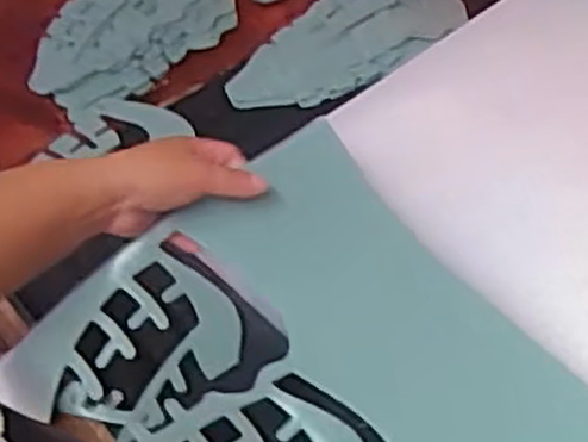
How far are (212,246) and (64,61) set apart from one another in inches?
12.72

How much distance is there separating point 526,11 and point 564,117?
15.3cm

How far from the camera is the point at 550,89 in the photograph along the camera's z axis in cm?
76.0

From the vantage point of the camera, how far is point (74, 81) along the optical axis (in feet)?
2.902

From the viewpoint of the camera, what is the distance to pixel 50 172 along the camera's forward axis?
22.89 inches

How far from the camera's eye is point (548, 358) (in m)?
0.602

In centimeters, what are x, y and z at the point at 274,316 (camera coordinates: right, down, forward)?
(-1.4, 6.7, 66.8)

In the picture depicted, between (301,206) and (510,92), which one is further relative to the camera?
(510,92)

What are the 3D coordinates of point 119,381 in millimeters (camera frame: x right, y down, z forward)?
(-114, 105, 627)

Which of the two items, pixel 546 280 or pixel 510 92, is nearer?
pixel 546 280

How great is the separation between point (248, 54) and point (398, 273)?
13.39 inches

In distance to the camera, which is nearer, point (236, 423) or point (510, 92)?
point (236, 423)

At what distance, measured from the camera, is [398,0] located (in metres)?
0.909

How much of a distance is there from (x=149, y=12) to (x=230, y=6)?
0.080 meters

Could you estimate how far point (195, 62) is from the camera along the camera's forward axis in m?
0.905

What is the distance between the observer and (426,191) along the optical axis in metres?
0.713

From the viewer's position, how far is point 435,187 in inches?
28.17

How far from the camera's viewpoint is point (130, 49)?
0.893 metres

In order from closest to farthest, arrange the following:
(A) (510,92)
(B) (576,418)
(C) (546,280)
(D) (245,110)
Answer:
(B) (576,418)
(C) (546,280)
(A) (510,92)
(D) (245,110)

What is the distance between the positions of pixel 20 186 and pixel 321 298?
0.214m

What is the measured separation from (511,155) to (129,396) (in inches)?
13.21

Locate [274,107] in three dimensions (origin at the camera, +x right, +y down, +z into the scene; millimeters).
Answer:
(-17, -100, 844)

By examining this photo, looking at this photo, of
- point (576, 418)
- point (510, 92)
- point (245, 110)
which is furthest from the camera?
point (245, 110)
